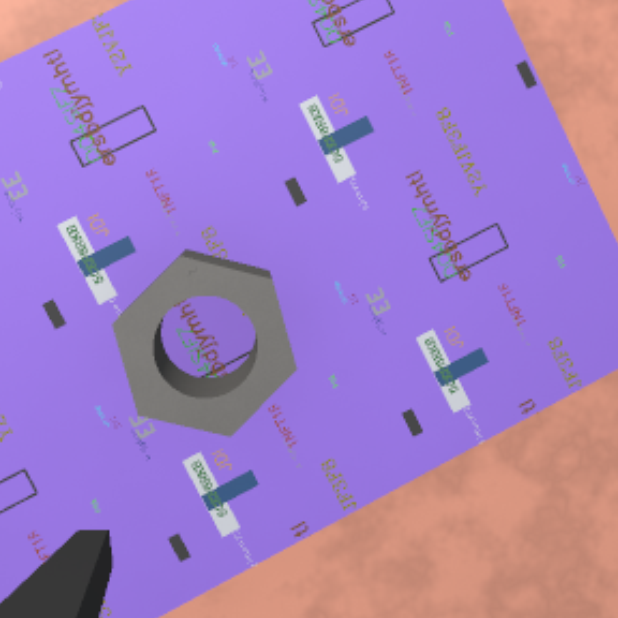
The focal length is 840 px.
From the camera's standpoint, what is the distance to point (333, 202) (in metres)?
0.22

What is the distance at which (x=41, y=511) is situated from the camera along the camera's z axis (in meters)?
0.22

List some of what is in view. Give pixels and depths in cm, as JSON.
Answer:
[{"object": "book", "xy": [125, 155], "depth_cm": 21.0}, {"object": "nut", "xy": [183, 389], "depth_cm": 20.3}]

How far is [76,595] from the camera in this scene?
136 millimetres

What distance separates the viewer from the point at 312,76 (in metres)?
0.21

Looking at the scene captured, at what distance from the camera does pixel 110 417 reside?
0.721 feet

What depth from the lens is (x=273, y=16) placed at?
207 millimetres

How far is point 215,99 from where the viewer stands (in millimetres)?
209
